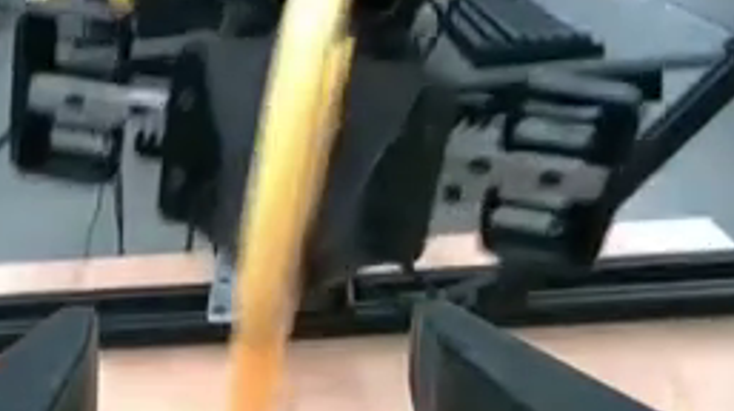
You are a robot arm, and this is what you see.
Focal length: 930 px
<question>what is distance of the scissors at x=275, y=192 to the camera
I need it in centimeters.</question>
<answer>19.3 centimeters</answer>
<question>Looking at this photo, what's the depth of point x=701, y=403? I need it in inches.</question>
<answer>25.8 inches</answer>
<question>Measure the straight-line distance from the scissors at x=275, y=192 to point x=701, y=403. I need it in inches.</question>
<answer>21.0 inches</answer>
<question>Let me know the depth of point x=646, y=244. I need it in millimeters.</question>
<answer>860 millimeters</answer>
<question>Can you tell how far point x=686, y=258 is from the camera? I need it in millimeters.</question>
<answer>812 millimeters</answer>
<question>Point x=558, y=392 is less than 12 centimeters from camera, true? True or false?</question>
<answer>True</answer>
